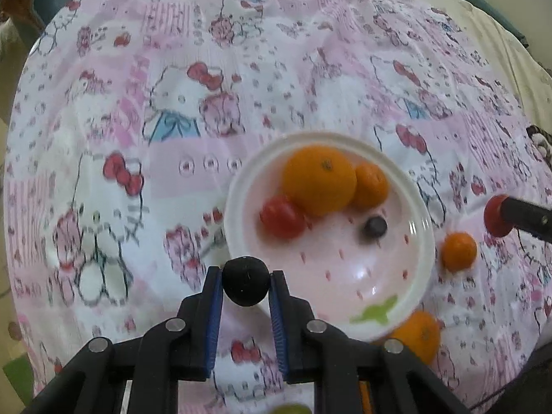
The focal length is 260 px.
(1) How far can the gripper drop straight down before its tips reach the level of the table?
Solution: roughly 6.7 centimetres
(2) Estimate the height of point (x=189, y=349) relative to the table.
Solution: roughly 11.9 centimetres
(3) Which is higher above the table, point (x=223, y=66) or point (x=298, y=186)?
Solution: point (x=298, y=186)
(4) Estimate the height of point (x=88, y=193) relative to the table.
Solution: roughly 1.6 centimetres
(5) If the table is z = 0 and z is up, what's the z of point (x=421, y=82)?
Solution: roughly 1.6 centimetres
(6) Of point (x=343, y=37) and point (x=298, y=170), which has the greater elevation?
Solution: point (x=298, y=170)
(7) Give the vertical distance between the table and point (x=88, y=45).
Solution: roughly 1.6 centimetres
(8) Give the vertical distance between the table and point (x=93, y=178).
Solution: roughly 1.7 centimetres
